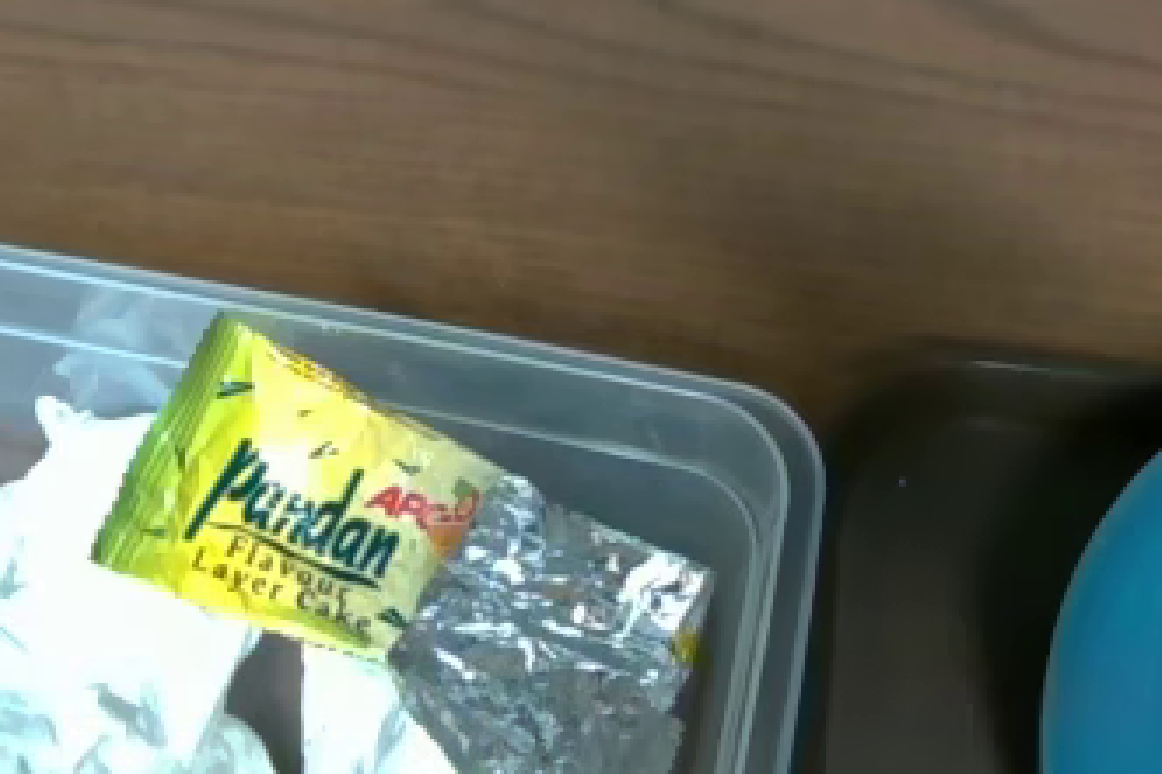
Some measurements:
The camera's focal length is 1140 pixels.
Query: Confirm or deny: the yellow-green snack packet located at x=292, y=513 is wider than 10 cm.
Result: no
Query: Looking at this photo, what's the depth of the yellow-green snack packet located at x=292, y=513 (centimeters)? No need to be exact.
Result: From where the picture was taken, the yellow-green snack packet located at x=292, y=513 is about 24 cm away.
